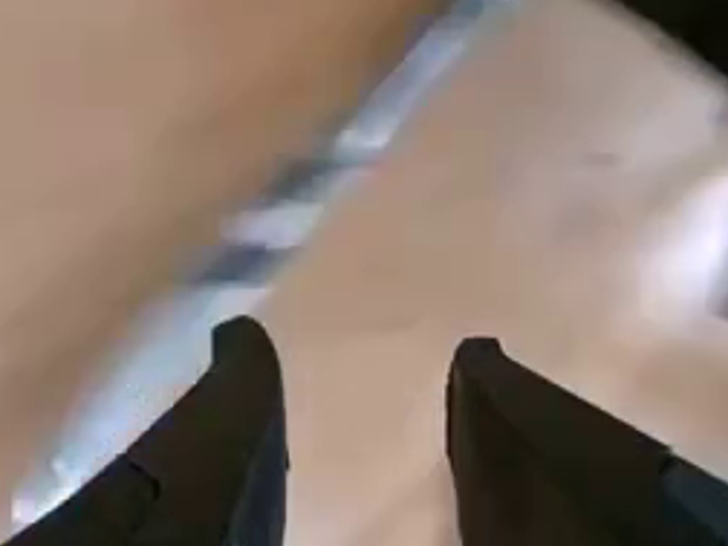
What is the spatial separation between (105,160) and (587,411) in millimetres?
122

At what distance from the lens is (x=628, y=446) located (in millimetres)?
80

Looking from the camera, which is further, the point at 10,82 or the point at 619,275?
the point at 619,275

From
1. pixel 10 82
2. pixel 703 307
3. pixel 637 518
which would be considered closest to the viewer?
pixel 637 518

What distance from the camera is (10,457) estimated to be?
0.18 metres

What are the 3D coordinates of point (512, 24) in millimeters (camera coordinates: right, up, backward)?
(44, 75, -286)

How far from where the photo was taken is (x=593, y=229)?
0.37 meters

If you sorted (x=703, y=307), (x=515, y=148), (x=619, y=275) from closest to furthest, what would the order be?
(x=515, y=148)
(x=619, y=275)
(x=703, y=307)

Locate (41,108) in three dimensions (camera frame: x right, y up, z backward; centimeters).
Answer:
(-5.9, 3.0, -16.6)

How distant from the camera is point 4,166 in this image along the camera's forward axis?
0.16 metres

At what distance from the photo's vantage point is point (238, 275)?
0.720 feet

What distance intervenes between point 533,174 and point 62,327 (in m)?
0.18

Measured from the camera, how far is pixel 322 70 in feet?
0.74

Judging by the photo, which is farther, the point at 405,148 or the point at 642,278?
the point at 642,278

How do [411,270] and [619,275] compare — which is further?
[619,275]

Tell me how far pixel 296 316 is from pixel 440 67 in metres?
0.08

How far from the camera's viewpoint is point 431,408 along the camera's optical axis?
0.31m

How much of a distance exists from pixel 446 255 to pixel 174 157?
0.384 feet

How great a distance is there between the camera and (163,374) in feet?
0.68

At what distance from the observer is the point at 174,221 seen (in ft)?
0.65

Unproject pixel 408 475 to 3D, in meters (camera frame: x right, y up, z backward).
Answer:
(0.013, -0.064, -0.307)

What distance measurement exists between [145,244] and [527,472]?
12.9 cm

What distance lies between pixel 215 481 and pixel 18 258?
0.12m
